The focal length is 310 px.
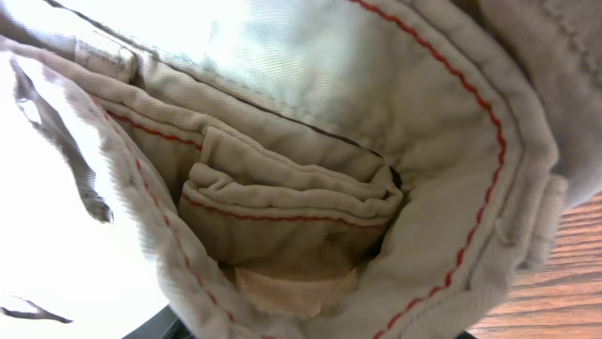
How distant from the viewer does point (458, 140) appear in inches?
3.37

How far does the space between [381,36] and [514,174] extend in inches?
2.00

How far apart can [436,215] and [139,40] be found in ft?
0.388

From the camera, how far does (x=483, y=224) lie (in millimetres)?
75

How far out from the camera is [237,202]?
0.336 feet

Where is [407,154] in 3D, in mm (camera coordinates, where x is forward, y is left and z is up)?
(97, -35, 4)

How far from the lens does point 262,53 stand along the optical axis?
10.1 centimetres

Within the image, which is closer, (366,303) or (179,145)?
(366,303)

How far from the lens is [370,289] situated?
86 millimetres

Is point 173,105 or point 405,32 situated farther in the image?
point 173,105

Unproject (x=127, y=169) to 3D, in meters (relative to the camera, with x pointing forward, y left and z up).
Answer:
(0.088, 0.049, 0.000)

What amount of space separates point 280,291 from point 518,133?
3.45 inches

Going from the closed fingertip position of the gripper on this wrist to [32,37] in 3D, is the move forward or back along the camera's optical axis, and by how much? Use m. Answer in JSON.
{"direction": "forward", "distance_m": 0.019}

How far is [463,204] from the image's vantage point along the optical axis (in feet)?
0.266

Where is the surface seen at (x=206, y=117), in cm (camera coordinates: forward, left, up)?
(10.8, 3.2, 1.8)

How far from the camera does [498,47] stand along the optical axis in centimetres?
7.5

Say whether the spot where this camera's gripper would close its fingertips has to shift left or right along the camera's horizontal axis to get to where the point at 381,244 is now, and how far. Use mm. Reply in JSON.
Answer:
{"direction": "right", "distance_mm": 29}

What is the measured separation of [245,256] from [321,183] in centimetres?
3.9

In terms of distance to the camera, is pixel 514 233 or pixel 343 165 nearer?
pixel 514 233

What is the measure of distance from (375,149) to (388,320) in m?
0.054

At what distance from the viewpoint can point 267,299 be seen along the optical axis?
0.106 metres

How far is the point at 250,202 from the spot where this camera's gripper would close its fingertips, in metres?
0.029

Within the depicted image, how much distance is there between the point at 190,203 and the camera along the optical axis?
10.3 cm

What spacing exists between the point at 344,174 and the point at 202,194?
4.9cm

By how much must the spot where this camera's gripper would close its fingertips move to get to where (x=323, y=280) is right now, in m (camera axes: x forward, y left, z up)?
(0.016, -0.009, -0.006)
